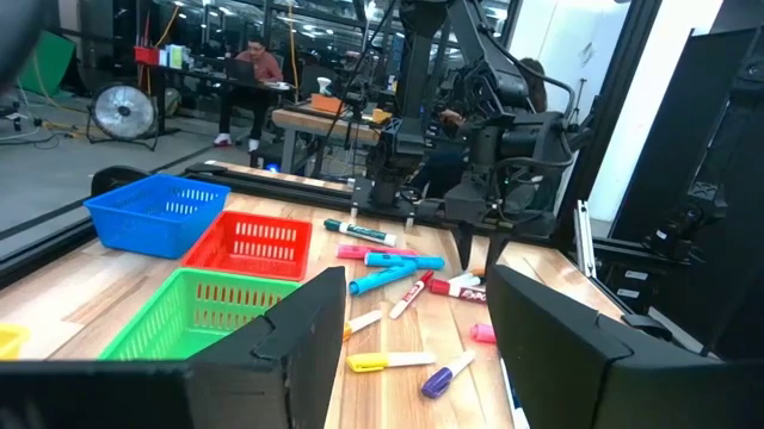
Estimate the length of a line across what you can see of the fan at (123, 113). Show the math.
True span ≈ 50.2 cm
Edges: (120, 141), (127, 85)
Span in the image = sqrt((127 - 120)^2 + (141 - 85)^2) = 56 px
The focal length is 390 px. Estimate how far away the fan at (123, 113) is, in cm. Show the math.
Distance from the camera = focal length * true span / span in the image = 390 * 50.2 / 56 = 349.6 cm
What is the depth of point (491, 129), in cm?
50.7
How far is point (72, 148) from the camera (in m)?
3.35
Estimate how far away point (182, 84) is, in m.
4.12
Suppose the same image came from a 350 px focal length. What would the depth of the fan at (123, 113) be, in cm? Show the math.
Distance from the camera = focal length * true span / span in the image = 350 * 50.2 / 56 = 313.8 cm
